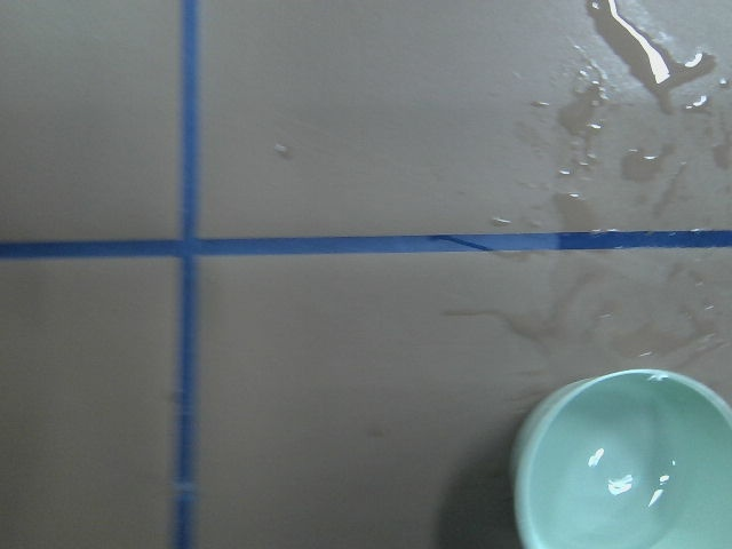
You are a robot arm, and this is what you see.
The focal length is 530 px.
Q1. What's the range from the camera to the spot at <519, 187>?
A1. ~31.1cm

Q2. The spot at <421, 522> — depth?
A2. ~30.1cm

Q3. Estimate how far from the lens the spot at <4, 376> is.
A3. ~29.3cm

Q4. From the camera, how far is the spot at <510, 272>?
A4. ~30.9cm

